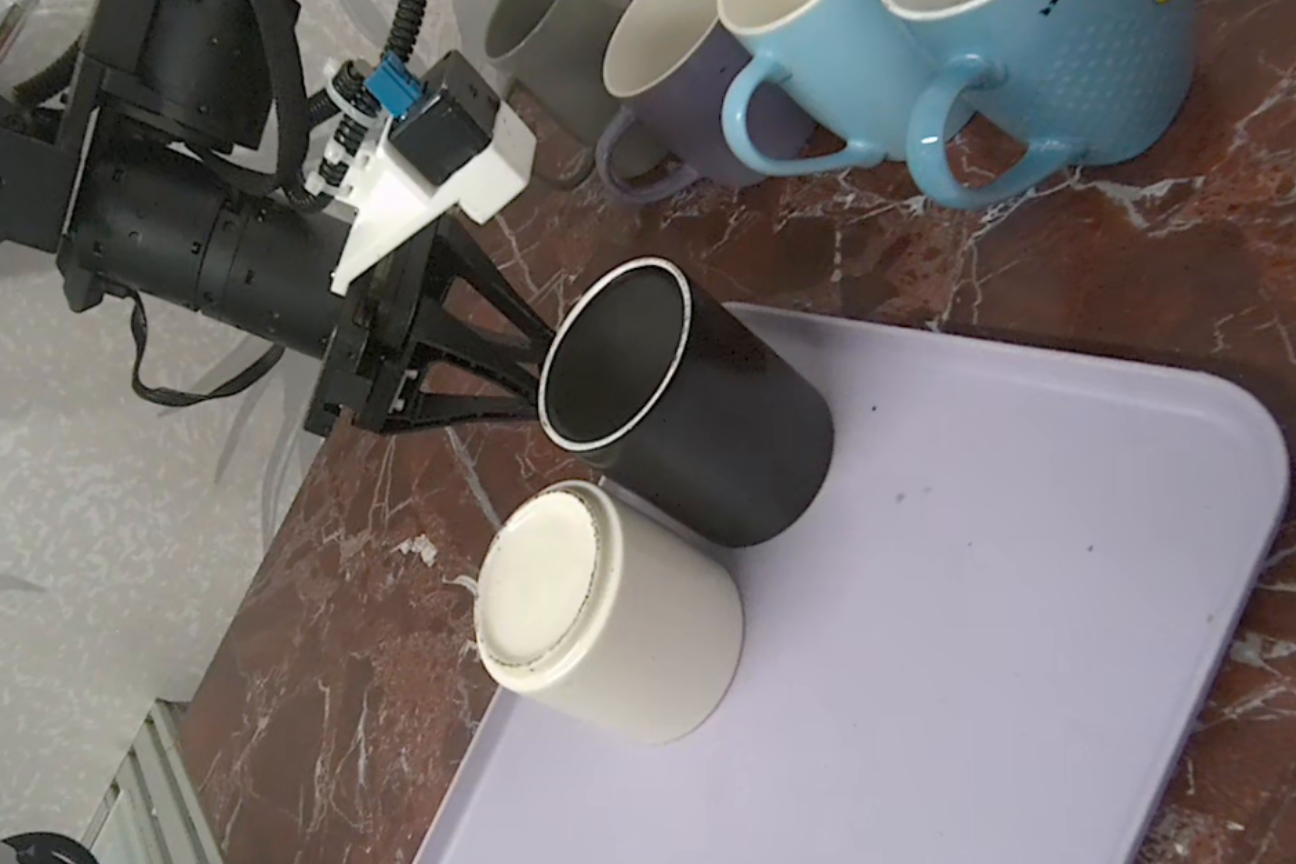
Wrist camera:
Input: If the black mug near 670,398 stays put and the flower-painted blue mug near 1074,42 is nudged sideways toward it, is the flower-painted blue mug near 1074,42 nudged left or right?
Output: left
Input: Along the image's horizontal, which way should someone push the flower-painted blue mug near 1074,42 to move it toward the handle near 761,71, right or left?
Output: left
